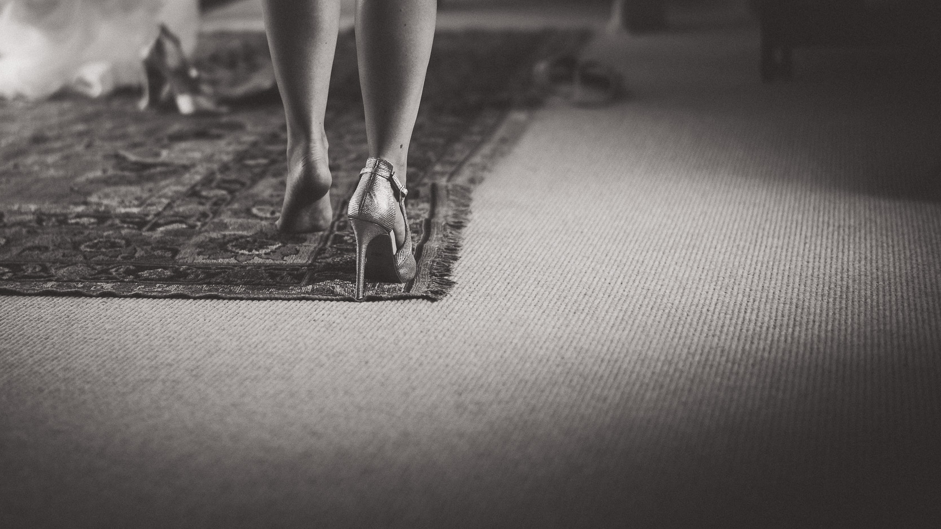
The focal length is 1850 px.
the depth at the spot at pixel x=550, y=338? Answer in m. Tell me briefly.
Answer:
Close to 2.42 m.
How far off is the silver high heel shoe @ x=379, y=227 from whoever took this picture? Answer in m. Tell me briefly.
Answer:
Approximately 2.57 m.
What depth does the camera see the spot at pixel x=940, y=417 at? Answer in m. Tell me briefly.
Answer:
About 2.16 m.
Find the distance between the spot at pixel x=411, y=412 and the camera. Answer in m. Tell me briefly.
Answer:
Somewhere near 2.21 m.
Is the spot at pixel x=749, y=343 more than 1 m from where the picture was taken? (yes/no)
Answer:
yes
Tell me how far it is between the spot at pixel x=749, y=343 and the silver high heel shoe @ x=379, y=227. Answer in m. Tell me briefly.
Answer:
The distance is about 0.53 m.
